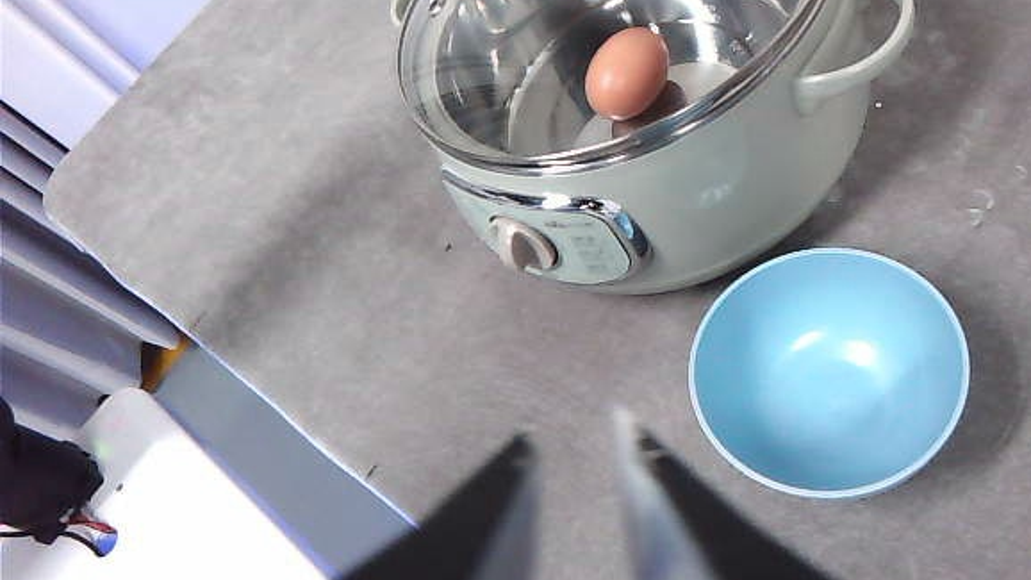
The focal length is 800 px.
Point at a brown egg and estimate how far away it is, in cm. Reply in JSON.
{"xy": [628, 66], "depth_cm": 45.3}
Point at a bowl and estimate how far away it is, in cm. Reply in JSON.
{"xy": [830, 364], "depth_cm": 40.4}
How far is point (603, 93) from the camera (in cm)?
45.6
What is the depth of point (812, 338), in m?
0.408
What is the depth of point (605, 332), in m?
0.473
